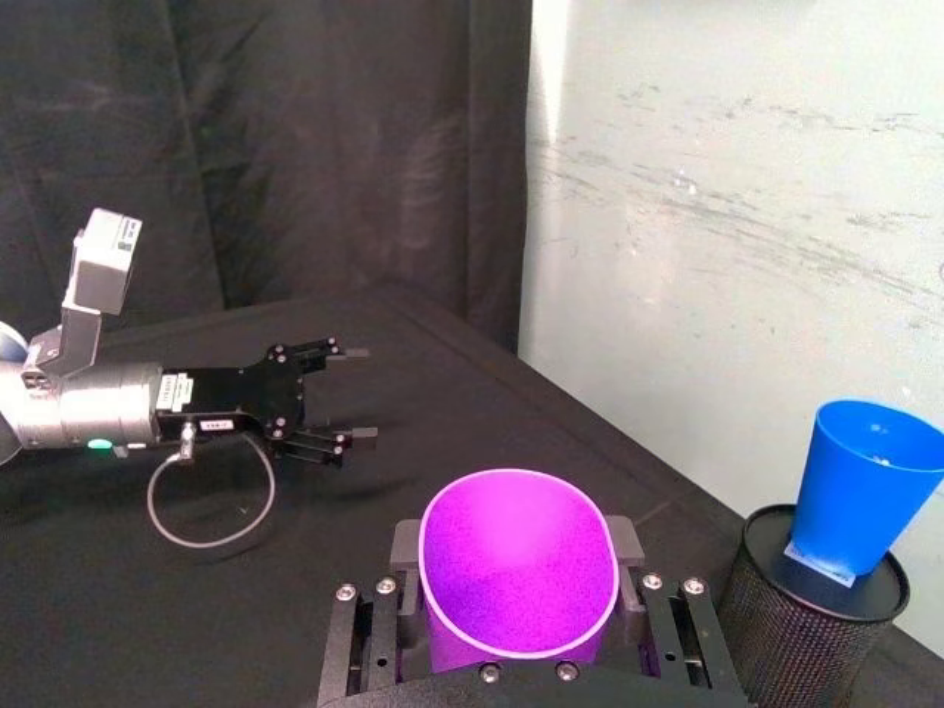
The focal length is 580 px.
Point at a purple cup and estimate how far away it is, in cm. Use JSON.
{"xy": [519, 574], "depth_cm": 17.1}
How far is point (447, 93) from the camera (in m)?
0.83
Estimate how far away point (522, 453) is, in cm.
55.6
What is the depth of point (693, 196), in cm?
77.2
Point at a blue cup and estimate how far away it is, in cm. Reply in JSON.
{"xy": [903, 453], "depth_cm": 31.5}
